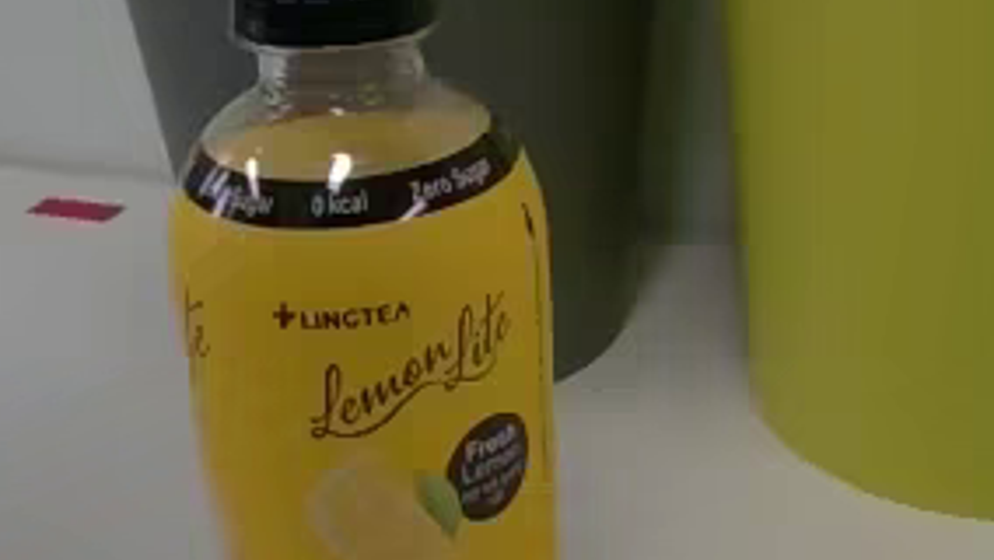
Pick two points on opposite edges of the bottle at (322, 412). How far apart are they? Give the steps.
Actual size ≈ 5.9 cm
Endpoints: (199, 417), (552, 404)
Apparent size = √((552 - 199)² + (417 - 404)²) = 353 px
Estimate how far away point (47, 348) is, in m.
0.523
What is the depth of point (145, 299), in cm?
55.8
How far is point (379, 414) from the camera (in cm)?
21.5
